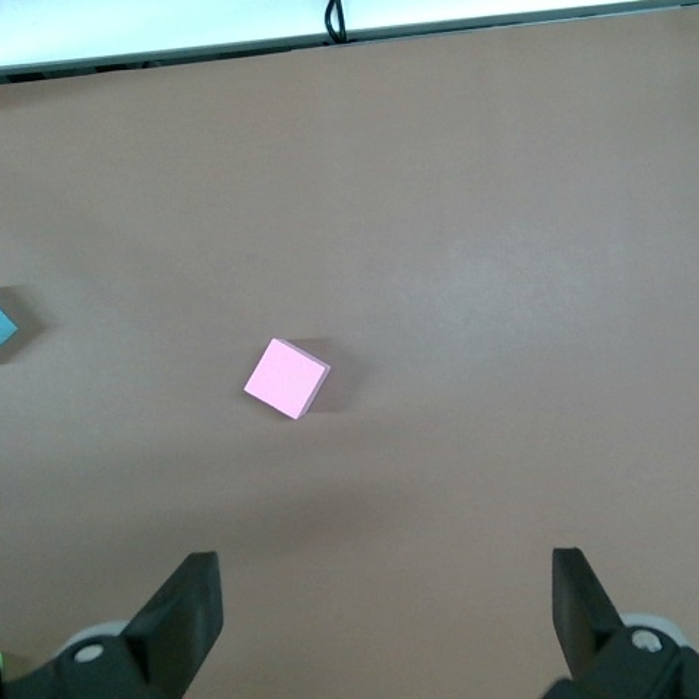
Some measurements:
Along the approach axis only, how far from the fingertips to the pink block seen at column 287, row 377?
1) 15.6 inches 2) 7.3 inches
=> 1
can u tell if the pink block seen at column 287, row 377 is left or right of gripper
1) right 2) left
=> 2
